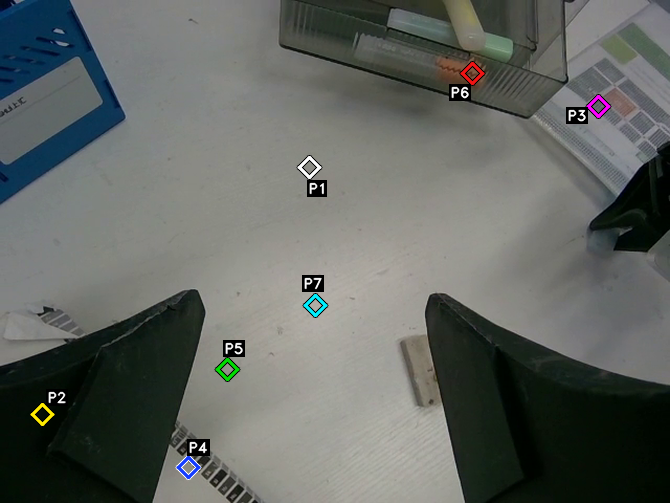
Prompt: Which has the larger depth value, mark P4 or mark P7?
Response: mark P7

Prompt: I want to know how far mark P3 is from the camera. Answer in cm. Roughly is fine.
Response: 46

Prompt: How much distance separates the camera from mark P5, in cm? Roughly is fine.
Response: 31

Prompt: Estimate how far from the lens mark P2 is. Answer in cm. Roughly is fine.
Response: 7

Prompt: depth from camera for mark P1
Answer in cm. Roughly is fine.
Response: 38

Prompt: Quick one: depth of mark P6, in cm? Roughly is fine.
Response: 34

